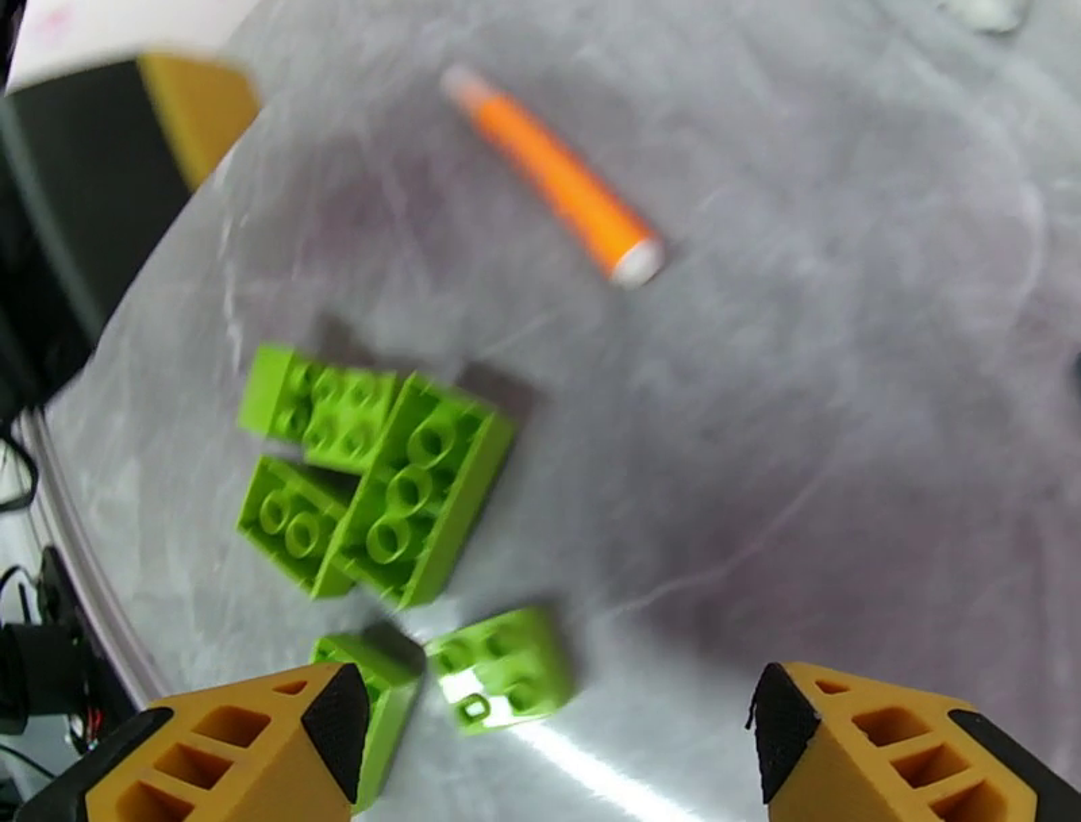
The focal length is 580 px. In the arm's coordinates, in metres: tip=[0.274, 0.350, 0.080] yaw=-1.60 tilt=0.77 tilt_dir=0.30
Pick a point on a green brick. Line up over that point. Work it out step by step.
Green brick: pixel (504, 669)
Where the gripper would land: (637, 639)
Gap right in the image ≈ -0.033 m
Gap up in the image ≈ -0.007 m
Image right, in the arm's axes = (cos(yaw), sin(yaw)) = (cos(-1.60), sin(-1.60)) = (-0.029, -1.000)
Image up, in the arm's axes = (-sin(yaw), cos(yaw)) = (1.000, -0.029)
Move = gap right * image right + gap up * image up = -0.033 * (-0.029, -1.000) + (-0.007) * (1.000, -0.029) = (-0.006, 0.033) m
New position = tip + move = (0.274, 0.350) + (-0.006, 0.033) = (0.268, 0.383) m
Distance to move = sqrt((-0.006)^2 + 0.033^2) = 0.034 m
Already lined up (within 0.02 m)? 0.034 >= 0.02, so no
